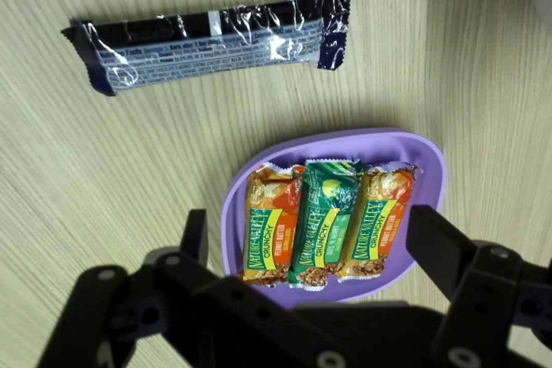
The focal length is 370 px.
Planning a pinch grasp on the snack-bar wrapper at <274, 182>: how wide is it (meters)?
roughly 0.041 m
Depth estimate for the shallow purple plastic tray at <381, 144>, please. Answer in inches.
roughly 11.5 in
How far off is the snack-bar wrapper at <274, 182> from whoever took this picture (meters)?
roughly 0.280 m
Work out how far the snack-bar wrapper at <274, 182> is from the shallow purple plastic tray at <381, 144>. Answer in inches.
roughly 3.6 in
